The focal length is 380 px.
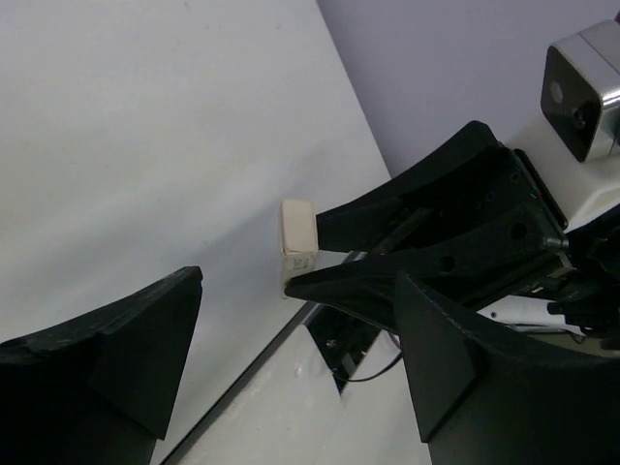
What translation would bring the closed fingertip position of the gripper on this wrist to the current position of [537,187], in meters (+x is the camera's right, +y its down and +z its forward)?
(0.110, -0.039, 0.023)

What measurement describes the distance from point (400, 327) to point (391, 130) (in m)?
0.619

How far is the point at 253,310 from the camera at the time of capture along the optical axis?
1.390ft

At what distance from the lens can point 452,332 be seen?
8.6cm

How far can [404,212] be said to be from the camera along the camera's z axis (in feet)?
0.671

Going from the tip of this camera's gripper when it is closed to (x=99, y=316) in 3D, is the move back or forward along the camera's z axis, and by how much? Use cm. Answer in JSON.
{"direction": "back", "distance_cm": 5.6}

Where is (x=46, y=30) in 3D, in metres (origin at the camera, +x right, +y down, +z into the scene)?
(-0.220, -0.172, 0.314)

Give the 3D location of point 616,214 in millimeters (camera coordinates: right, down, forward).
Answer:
(162, -11, 199)

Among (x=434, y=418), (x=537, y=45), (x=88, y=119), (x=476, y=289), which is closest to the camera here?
(x=434, y=418)

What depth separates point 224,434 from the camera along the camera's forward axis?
36.8 centimetres

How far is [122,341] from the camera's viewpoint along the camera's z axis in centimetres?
8.9

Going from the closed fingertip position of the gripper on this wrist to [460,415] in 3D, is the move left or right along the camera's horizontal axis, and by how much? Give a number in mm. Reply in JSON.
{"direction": "right", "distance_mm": 38}

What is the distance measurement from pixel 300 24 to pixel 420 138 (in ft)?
0.909

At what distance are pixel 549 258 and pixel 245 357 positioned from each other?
321 millimetres

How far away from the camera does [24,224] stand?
0.282m

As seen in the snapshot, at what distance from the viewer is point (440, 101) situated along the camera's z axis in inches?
24.69

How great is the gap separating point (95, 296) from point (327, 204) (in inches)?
12.85

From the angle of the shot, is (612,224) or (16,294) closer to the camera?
(612,224)

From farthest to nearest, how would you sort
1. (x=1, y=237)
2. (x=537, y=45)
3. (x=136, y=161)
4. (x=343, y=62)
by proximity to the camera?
1. (x=343, y=62)
2. (x=537, y=45)
3. (x=136, y=161)
4. (x=1, y=237)

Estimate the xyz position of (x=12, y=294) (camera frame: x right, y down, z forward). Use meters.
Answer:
(-0.214, 0.042, 0.270)

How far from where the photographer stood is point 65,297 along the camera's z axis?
0.962 feet

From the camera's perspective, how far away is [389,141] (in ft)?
2.329

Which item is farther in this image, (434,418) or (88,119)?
(88,119)

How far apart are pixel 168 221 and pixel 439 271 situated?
0.901 feet

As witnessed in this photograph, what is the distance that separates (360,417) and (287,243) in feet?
1.423

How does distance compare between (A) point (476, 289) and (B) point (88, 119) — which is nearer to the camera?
(A) point (476, 289)

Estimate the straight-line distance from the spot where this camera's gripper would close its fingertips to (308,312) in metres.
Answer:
0.346
